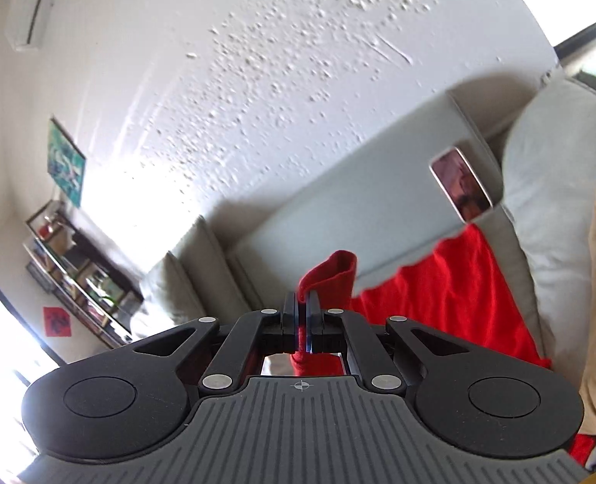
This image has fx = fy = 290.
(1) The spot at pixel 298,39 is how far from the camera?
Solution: The range from the camera to the spot at pixel 298,39 is 0.61 m.
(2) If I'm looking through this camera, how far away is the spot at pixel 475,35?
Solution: As far as I can tell, the spot at pixel 475,35 is 0.45 m from the camera.
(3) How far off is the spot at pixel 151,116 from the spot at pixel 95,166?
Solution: Between the spot at pixel 95,166 and the spot at pixel 151,116, the distance is 0.59 m.
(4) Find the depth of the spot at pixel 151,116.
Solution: The spot at pixel 151,116 appears at a camera distance of 0.89 m.
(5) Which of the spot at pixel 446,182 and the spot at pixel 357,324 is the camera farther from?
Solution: Between the spot at pixel 446,182 and the spot at pixel 357,324, the object deeper in the scene is the spot at pixel 446,182.
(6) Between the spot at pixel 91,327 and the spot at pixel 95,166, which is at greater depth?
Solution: Checking the spot at pixel 91,327 against the spot at pixel 95,166, the farther from the camera turns out to be the spot at pixel 91,327.
